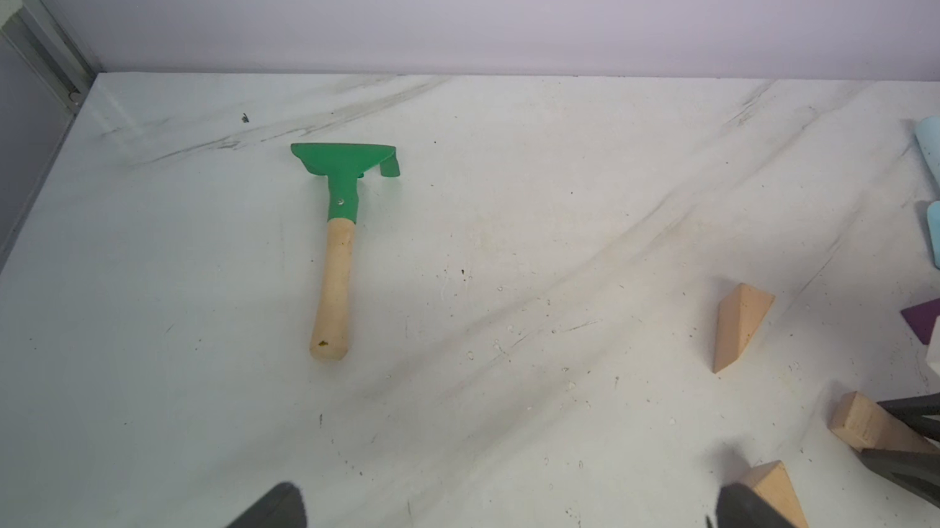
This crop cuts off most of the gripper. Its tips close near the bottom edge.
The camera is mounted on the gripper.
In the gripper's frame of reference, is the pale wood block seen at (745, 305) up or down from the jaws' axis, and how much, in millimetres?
64 down
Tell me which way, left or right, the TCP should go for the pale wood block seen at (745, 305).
right
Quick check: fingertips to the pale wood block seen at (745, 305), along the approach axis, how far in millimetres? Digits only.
188
